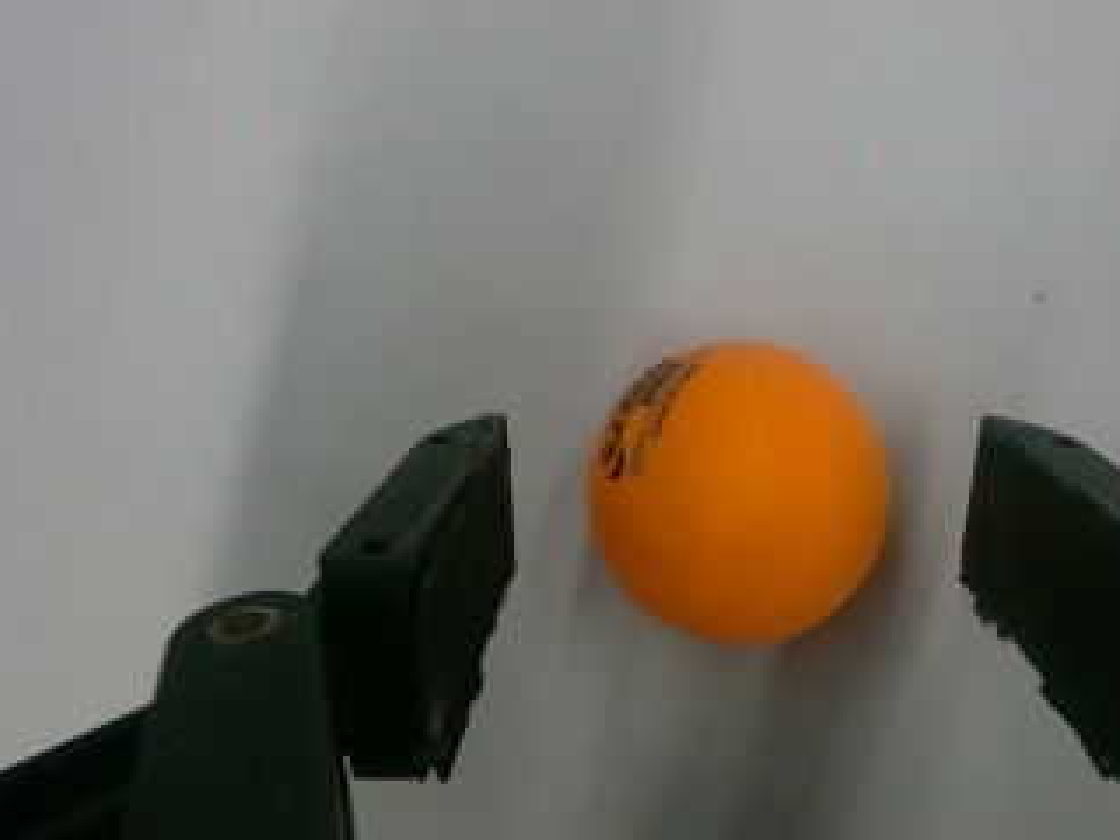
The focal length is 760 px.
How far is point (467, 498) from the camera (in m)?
0.080
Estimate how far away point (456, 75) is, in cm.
13.4
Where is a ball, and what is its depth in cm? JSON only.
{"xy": [740, 488], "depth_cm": 8.9}
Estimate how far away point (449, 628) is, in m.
0.074
